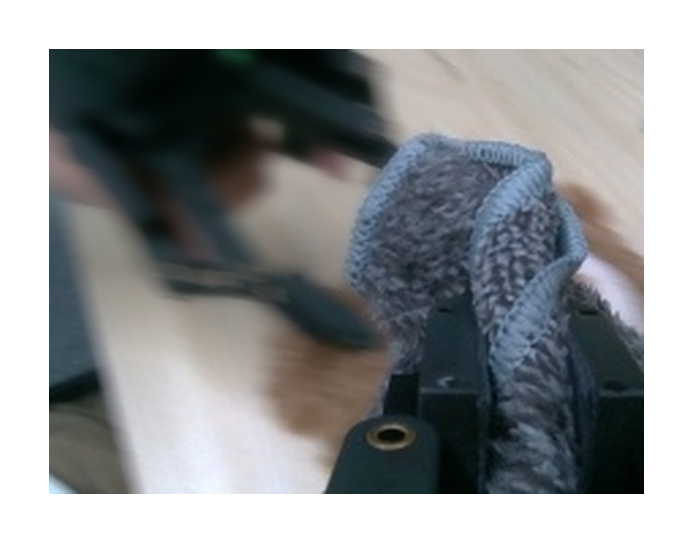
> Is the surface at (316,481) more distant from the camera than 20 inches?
no
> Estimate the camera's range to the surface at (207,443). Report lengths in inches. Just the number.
10.8
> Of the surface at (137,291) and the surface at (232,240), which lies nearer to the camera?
surface at (232,240)
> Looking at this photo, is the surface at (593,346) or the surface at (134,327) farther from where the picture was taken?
surface at (134,327)
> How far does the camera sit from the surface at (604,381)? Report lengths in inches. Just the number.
2.8
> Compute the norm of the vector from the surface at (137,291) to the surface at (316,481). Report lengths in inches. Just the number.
5.8
